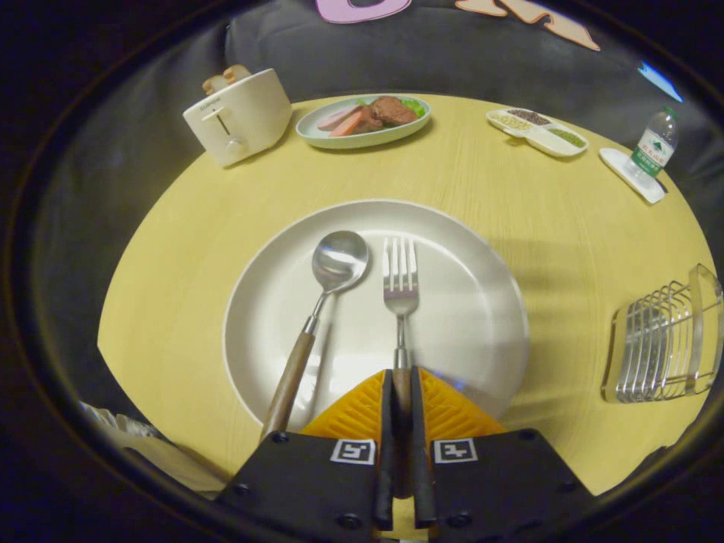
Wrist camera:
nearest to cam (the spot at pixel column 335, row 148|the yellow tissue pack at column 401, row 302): Not in the image
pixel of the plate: column 476, row 302
